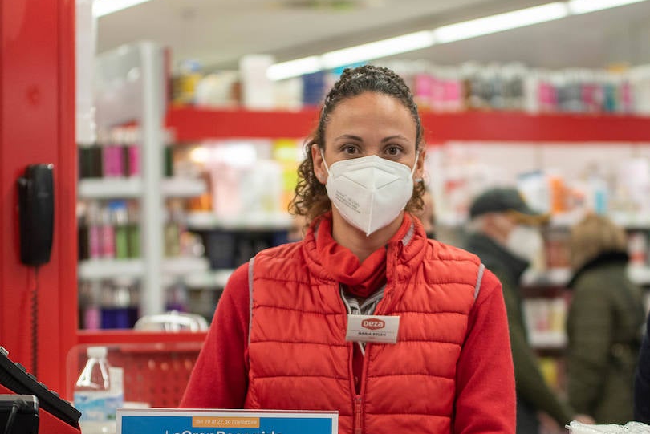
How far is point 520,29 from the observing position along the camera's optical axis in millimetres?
14370

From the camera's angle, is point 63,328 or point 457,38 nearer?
point 63,328

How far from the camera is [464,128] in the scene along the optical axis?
9.04 m

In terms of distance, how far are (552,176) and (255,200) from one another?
7.58 feet

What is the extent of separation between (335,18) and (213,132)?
5851 mm

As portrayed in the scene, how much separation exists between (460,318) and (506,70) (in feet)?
24.6

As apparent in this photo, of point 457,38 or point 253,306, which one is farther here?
point 457,38

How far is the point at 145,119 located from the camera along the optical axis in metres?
7.48

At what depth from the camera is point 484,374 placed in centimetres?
224

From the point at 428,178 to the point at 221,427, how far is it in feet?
3.24

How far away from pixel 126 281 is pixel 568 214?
329cm

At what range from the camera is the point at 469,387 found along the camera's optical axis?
7.37 ft

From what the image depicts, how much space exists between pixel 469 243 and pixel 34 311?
2.27m

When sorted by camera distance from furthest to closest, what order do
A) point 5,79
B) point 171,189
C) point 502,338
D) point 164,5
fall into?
point 164,5, point 171,189, point 5,79, point 502,338

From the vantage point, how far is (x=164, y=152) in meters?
7.71

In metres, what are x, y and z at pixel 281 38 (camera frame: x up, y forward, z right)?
(2.24, 15.05, -0.55)

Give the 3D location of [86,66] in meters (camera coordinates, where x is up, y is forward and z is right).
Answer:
(0.43, 3.48, -0.69)

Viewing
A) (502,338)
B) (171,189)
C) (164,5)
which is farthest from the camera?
(164,5)

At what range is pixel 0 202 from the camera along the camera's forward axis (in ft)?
10.6

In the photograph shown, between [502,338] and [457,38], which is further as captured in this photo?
[457,38]

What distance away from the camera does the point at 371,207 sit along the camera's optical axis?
2.29 meters

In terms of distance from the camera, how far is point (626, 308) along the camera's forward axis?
5.79 meters

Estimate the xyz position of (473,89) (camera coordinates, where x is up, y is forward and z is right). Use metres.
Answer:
(0.99, 9.33, 1.16)
